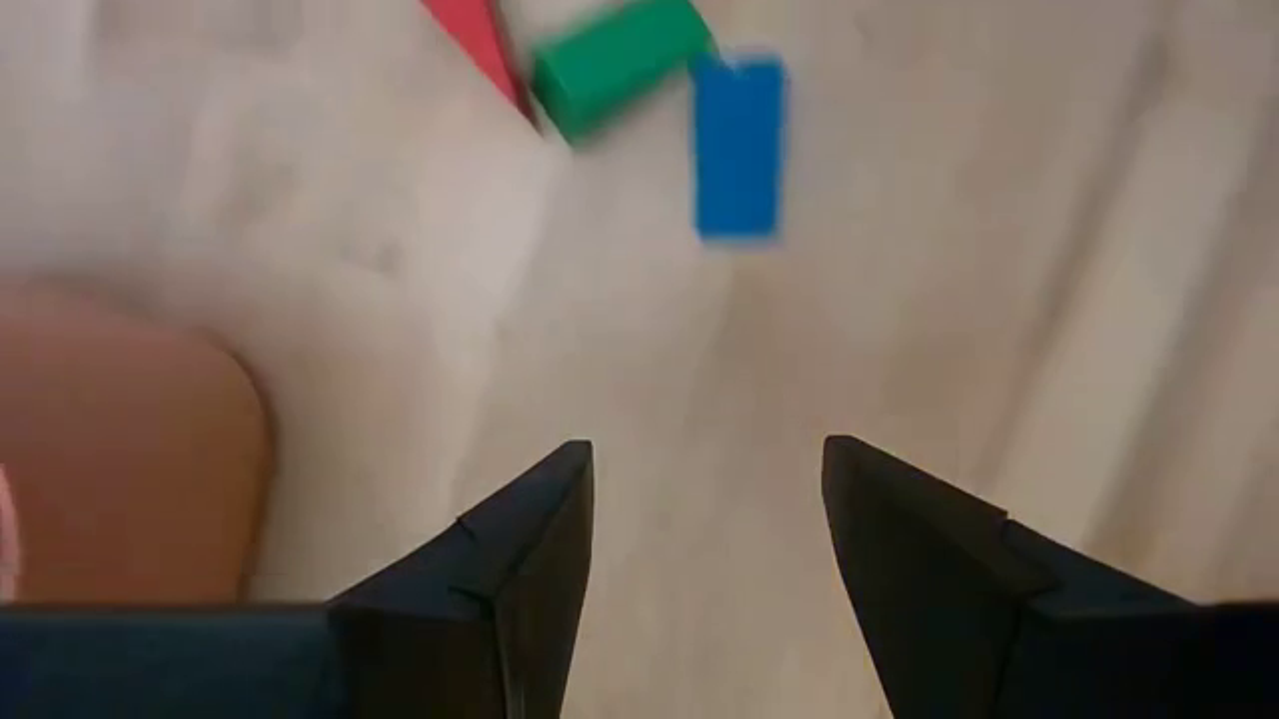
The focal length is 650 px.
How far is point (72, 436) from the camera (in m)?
0.161
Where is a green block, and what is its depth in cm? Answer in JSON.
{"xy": [622, 58], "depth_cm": 21.9}
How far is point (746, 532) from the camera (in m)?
0.252
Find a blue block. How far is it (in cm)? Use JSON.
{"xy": [738, 144], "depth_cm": 22.3}
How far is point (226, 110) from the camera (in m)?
0.246
